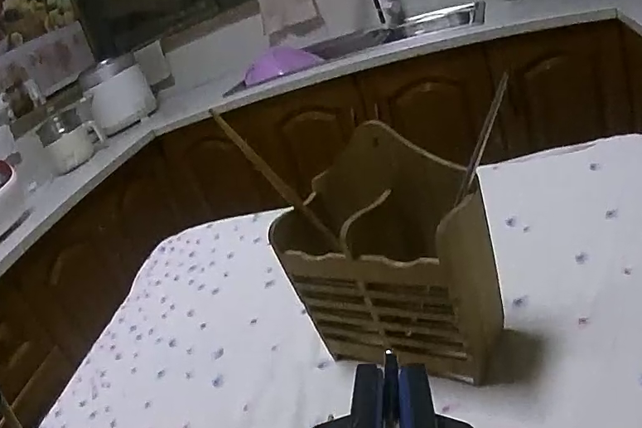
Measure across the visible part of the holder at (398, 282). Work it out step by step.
True size: about 17.1 cm
Edge pixels: (271, 224), (495, 264)
Size in pixels = sqrt((495 - 271)^2 + (264 - 224)^2) = 228 px
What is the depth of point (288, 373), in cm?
44.0
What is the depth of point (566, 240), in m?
0.47
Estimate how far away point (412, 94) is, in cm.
131.1
